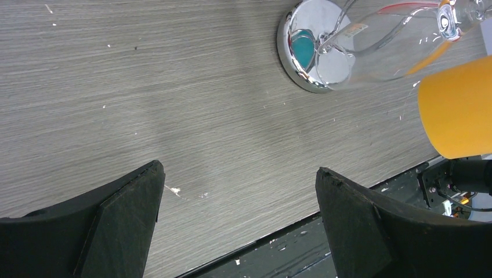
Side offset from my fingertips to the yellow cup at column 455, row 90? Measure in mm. right: 174
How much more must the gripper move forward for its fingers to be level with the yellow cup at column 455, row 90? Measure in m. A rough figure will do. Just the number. 0.08
